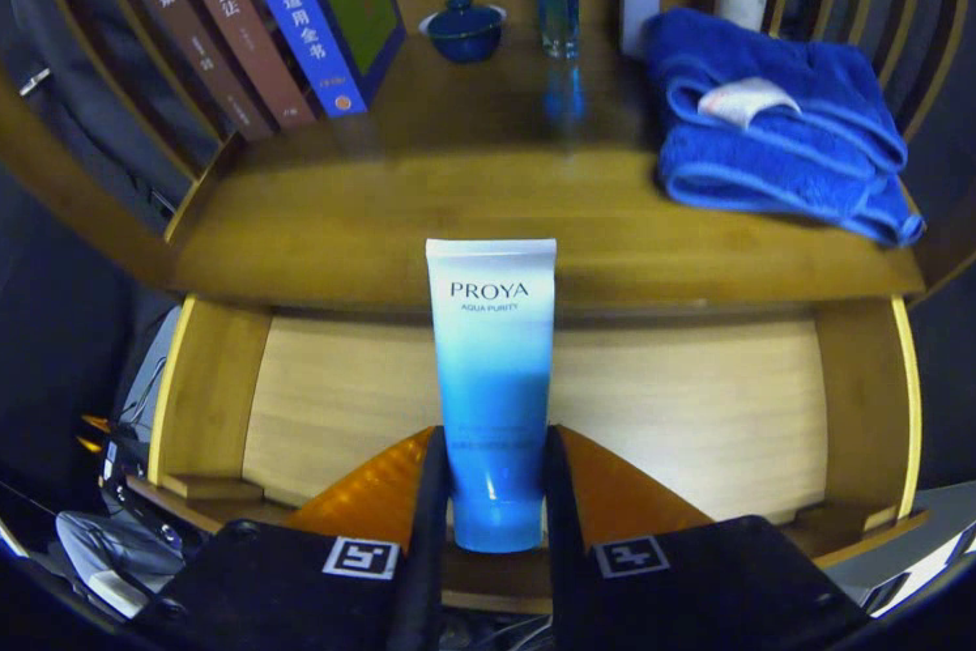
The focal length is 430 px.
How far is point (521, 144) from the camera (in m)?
0.277
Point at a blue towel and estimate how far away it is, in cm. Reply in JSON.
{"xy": [707, 54], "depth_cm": 20.0}
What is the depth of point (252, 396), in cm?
32.0
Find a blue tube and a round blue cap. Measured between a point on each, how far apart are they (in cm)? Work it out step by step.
Blue tube: pixel (493, 276), depth ≈ 11.4 cm
Round blue cap: pixel (498, 524), depth ≈ 11.7 cm
Gap across the image ≈ 9.5 cm
Depth gap = 11.7 - 11.4 = 0.3 cm
Straight-line distance = sqrt(gap across the image^2 + depth gap^2) = sqrt(9.5^2 + 0.3^2) = 9.5 cm
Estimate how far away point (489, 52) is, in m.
0.332
